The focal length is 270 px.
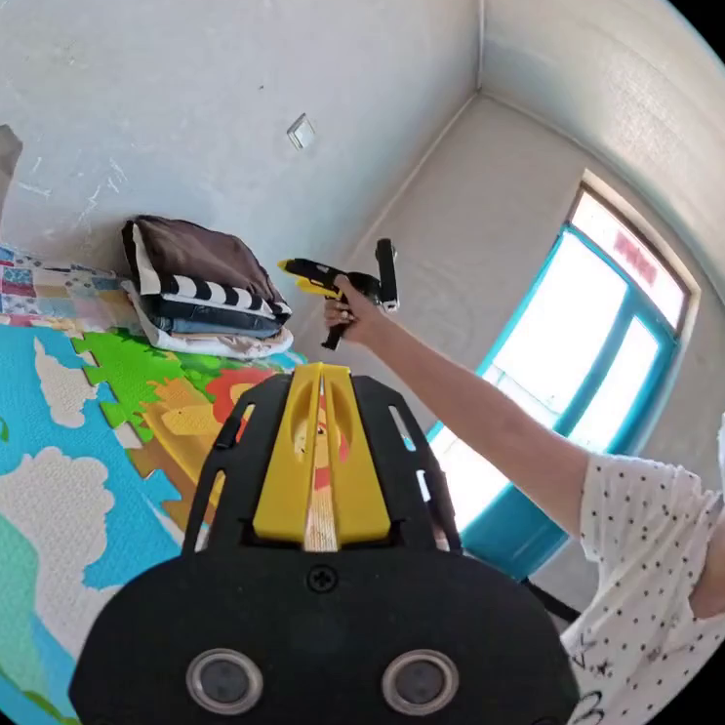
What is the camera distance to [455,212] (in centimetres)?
175.7

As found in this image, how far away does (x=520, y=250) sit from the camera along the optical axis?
168.0 centimetres

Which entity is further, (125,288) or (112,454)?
(125,288)

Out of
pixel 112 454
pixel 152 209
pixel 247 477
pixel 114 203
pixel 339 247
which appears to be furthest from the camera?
pixel 339 247

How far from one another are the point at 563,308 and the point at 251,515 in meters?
2.526

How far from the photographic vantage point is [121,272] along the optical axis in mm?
569

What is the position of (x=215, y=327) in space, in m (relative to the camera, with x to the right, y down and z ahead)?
(-0.333, -0.081, 0.562)

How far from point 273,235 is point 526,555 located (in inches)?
115.70

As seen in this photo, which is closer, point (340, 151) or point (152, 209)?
point (152, 209)

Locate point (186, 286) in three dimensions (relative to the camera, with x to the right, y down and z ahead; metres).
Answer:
(-0.334, -0.148, 0.445)

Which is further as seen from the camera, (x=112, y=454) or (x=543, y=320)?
(x=543, y=320)

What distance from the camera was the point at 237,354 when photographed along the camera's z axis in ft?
2.127

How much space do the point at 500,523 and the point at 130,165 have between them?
2897mm

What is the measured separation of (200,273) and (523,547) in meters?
2.800

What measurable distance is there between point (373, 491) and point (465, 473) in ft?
7.681

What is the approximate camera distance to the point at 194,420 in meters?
0.369

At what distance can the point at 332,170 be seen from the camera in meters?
1.093

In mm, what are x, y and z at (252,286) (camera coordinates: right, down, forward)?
(-284, -200, 660)

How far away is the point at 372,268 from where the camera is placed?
6.103ft

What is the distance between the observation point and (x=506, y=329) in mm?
1799

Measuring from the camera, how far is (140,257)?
41.8cm

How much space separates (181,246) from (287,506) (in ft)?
2.140

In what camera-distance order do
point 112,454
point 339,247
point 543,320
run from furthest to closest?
point 543,320 > point 339,247 > point 112,454
